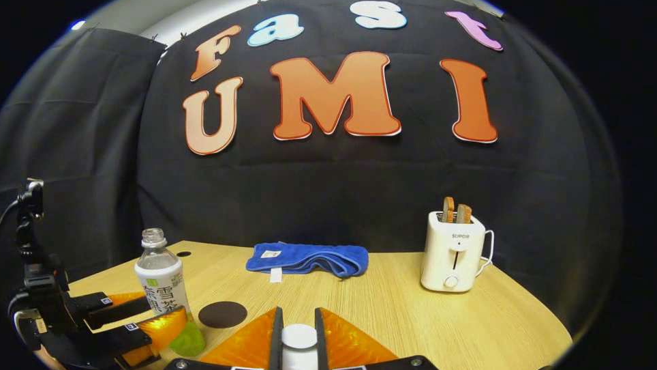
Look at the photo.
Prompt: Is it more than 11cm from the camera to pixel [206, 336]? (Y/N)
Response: Y

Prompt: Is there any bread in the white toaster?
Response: Yes, slices of bread are sticking out of the top of the toaster.

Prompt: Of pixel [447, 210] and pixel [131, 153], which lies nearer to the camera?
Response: pixel [447, 210]

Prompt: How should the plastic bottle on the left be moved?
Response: Keep it upright and grip it gently so that it isn't crushed and nothing spills.

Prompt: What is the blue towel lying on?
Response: The light wood table

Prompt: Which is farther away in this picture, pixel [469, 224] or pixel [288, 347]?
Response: pixel [469, 224]

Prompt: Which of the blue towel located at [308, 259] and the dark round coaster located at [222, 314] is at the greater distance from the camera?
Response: the blue towel

